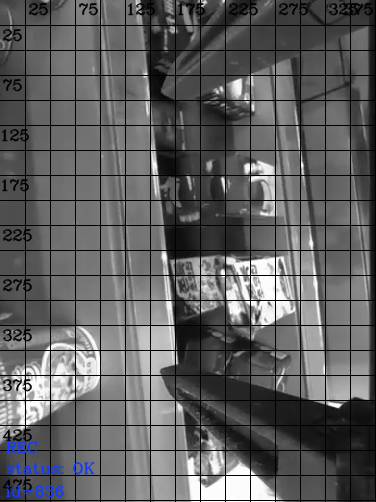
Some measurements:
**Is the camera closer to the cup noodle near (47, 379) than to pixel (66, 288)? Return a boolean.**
true

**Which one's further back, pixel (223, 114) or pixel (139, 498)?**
pixel (223, 114)

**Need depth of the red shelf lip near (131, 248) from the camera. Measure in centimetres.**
30.7 cm

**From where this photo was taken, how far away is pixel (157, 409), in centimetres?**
30.7 cm

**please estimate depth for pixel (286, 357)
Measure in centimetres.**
64.8 cm

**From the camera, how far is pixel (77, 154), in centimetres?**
33.8 cm

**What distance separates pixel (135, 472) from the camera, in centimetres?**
30.0 cm

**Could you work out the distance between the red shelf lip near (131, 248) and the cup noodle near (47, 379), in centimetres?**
12.8 cm

